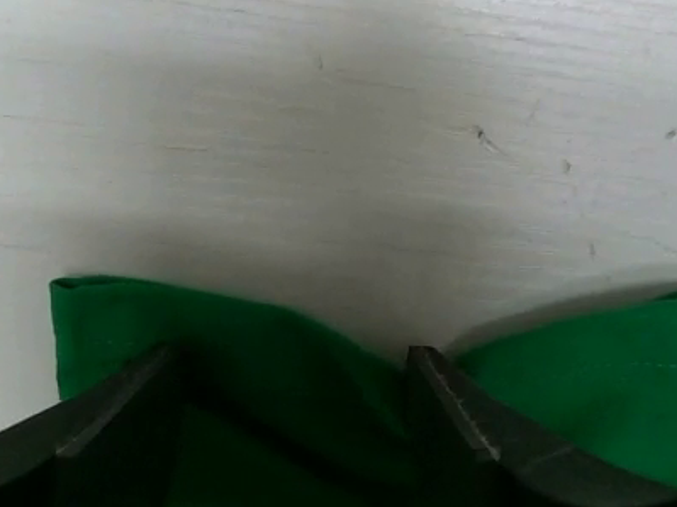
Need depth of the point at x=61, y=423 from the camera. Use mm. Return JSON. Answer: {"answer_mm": 94}
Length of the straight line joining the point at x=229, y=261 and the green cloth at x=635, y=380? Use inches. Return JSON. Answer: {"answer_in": 3.5}
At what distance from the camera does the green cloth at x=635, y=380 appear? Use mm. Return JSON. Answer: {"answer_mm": 141}
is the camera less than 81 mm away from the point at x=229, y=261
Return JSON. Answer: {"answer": false}
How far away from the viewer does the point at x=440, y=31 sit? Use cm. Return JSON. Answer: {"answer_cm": 12.6}
